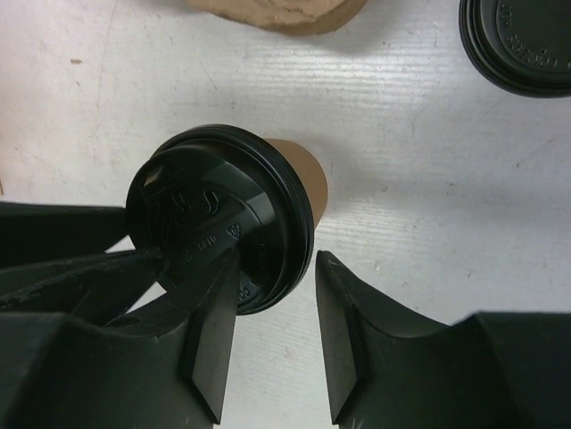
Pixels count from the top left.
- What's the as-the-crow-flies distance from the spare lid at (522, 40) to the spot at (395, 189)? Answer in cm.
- approximately 9.4 cm
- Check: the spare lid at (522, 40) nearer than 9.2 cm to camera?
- nope
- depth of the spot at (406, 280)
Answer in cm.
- approximately 22.8 cm
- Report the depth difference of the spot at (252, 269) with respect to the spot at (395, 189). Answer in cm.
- approximately -6.5 cm
